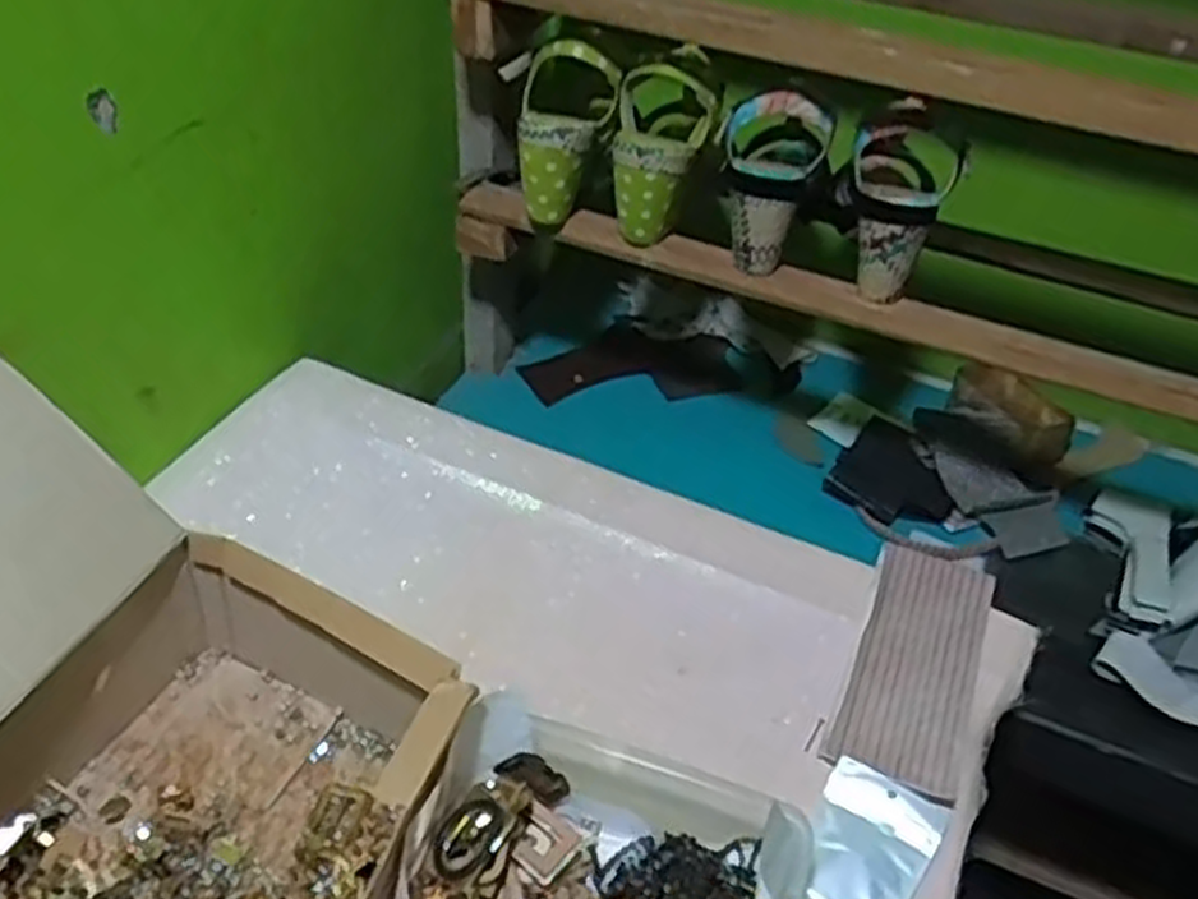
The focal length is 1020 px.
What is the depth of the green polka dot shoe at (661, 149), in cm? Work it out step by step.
Edge pixels: (686, 71), (621, 235)
Real size across the view ≈ 14.2 cm
Size in the image = √((686 - 621)² + (235 - 71)²) = 176 px
Depth = focal length × real size / size in the image = 1020 × 14.2 / 176 = 82.3 cm
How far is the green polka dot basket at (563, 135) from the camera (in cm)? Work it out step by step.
Edge pixels: (583, 40), (542, 230)
Real size across the view ≈ 15.9 cm
Size in the image = √((583 - 542)² + (230 - 40)²) = 194 px
Depth = focal length × real size / size in the image = 1020 × 15.9 / 194 = 83.6 cm
